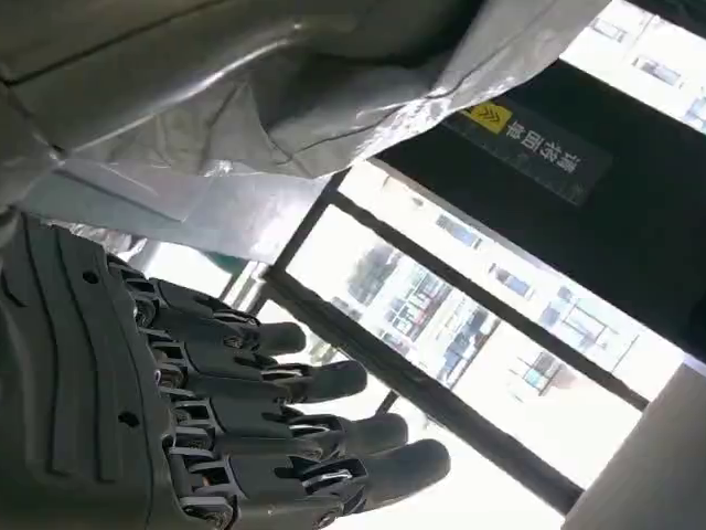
<question>How far away from the viewer does the spot at <541, 95> sit (millimeters)? Just the number.</question>
<answer>405</answer>
<question>What's the depth to the spot at <638, 362> (millimeters)? Just the number.</question>
<answer>2609</answer>
<question>Going by depth from the camera, is the spot at <367, 310> the nearer one relative to the spot at <623, 134>?</question>
<answer>no</answer>
